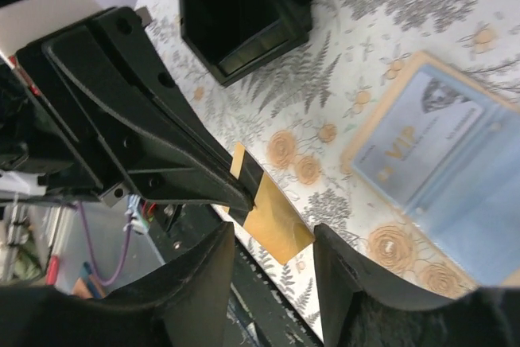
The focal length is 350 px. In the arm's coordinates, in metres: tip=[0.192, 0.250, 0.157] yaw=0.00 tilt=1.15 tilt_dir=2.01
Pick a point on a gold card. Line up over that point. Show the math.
Gold card: pixel (276, 220)
Going straight down, the gripper lands at: (412, 225)
Error right in the image ≈ -0.020 m
Error up in the image ≈ 0.004 m
Image right, in the arm's axes = (cos(yaw), sin(yaw)) = (cos(0.00), sin(0.00)) = (1.000, 0.000)
Image up, in the arm's axes = (-sin(yaw), cos(yaw)) = (0.000, 1.000)
Move = error right × image right + error up × image up = -0.020 × (1.000, 0.000) + 0.004 × (0.000, 1.000) = (-0.020, 0.004) m
Goal = tip + move = (0.192, 0.250) + (-0.020, 0.004) = (0.172, 0.254) m
Distance to move = √((-0.020)² + 0.004²) = 0.02040 m
Already lined up (within 0.02 m)? 0.02040 ≥ 0.02, so no
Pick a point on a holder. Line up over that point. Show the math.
Holder: pixel (491, 191)
Going straight down, the gripper lands at: (412, 225)
Error right in the image ≈ 0.053 m
Error up in the image ≈ 0.022 m
Image right, in the arm's axes = (cos(yaw), sin(yaw)) = (cos(0.00), sin(0.00)) = (1.000, 0.000)
Image up, in the arm's axes = (-sin(yaw), cos(yaw)) = (0.000, 1.000)
Move = error right × image right + error up × image up = 0.053 × (1.000, 0.000) + 0.022 × (0.000, 1.000) = (0.053, 0.022) m
Goal = tip + move = (0.192, 0.250) + (0.053, 0.022) = (0.245, 0.272) m
Distance to move = √(0.053² + 0.022²) = 0.057 m
Already lined up (within 0.02 m)? 0.057 ≥ 0.02, so no
